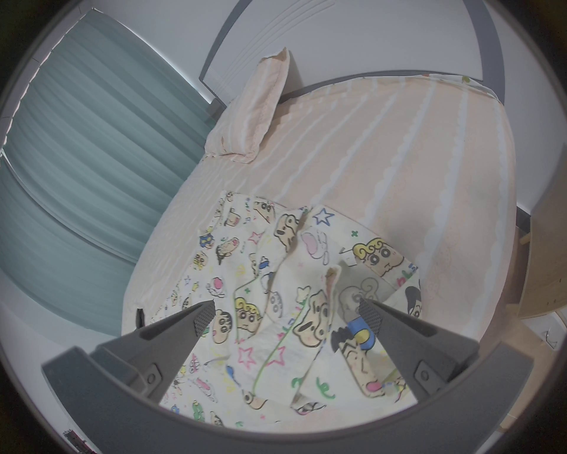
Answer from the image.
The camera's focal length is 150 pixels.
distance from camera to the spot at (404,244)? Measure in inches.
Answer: 5 inches.
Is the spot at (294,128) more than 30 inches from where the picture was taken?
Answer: No.
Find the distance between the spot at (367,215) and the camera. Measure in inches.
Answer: 7 inches.
